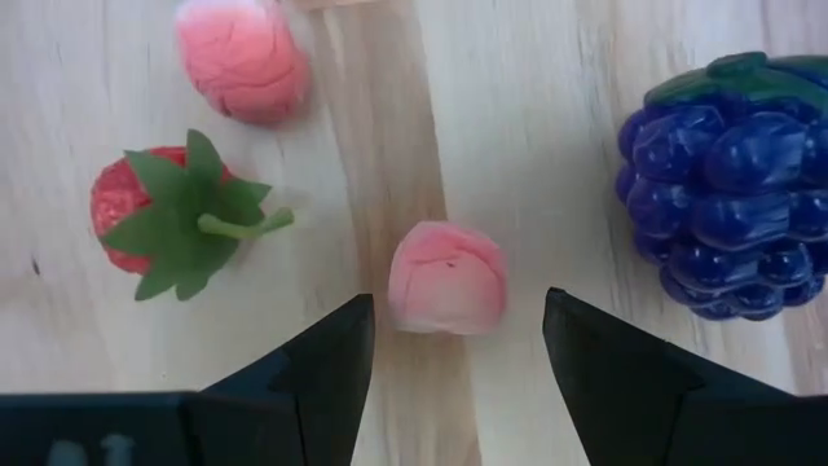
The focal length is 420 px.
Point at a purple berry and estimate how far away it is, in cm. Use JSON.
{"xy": [725, 194], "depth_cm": 7.9}
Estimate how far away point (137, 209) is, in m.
0.087
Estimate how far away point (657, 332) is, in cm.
12.0
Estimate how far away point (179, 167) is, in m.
0.089
